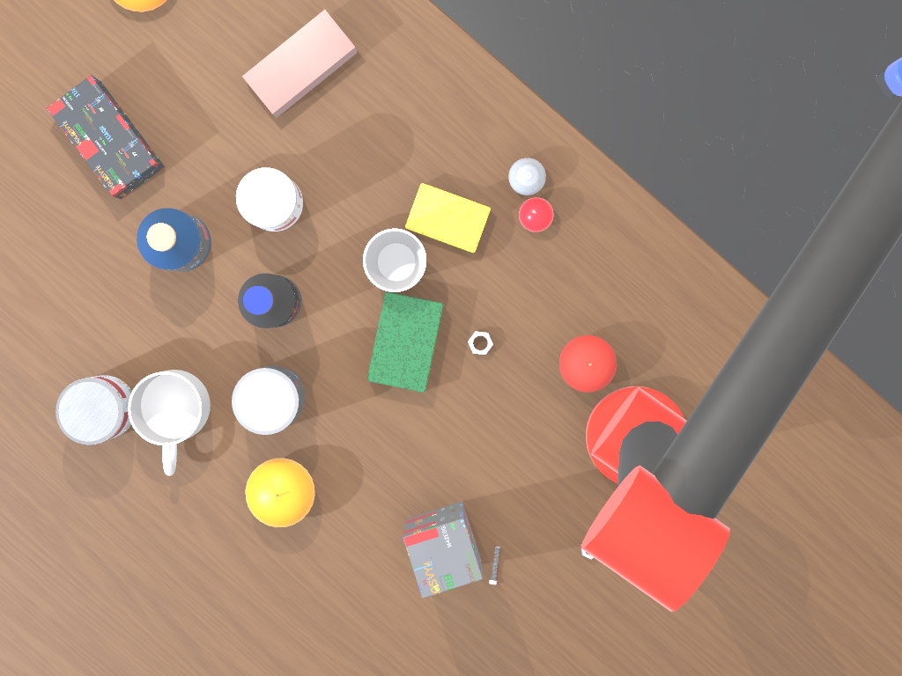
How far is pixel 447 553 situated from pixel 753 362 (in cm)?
52.3

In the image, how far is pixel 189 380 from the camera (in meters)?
2.306

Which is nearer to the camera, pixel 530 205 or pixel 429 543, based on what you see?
pixel 429 543

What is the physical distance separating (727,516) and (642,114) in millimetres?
925

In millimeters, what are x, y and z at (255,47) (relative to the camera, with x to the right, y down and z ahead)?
(-225, -335, 2377)

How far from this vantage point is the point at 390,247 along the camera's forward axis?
2.376m

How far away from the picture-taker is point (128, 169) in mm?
2309

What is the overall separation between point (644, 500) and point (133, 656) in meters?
0.866

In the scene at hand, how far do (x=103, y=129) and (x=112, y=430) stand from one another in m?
0.338

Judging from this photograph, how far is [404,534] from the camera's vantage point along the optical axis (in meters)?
2.210

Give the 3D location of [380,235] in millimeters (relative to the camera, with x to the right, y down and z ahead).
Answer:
(-78, -115, 2298)

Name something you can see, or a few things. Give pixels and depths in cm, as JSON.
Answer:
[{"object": "bolt", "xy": [494, 567], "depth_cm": 237.8}]

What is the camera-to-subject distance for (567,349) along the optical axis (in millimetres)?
2337

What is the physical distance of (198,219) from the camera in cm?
235.7

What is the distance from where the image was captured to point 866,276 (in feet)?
5.989

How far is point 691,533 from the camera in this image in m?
1.743

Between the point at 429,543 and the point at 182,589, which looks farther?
the point at 182,589
